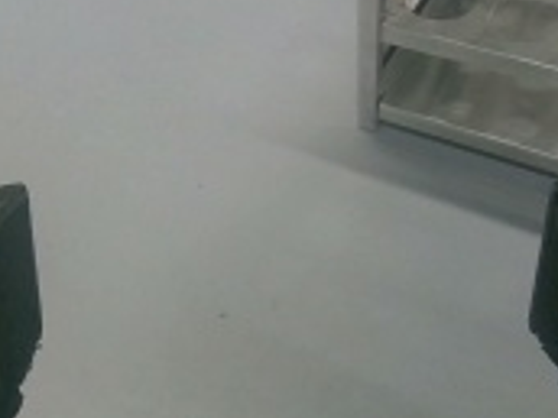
Which is nearer to us in this shot, the point at (218,186) or the point at (63,396)? Use a full sentence.
=> Of the two, the point at (218,186) and the point at (63,396), the one nearest the camera is the point at (63,396).
Range to the point at (497,95) in inches? Use a full sentence.
=> Along the camera's viewing axis, the point at (497,95) is 8.2 in out.
Check whether the point at (510,270) lies at a greater depth than the point at (235,147). Answer yes or no.
=> no
Checking: how far is the point at (235,147) from the point at (433,76) in inches? Use a full sentence.
=> The point at (433,76) lies at a distance from the point at (235,147) of about 2.5 in.
Measure the straight-line distance from the point at (510,270) to the point at (218,186). In inches, please. Reply in plain English.
=> Straight-line distance, the point at (510,270) to the point at (218,186): 3.5 in.
I want to know how far the point at (351,319) is from the camera. In inches, please. Use a full sentence.
=> By my estimate, the point at (351,319) is 7.4 in from the camera.
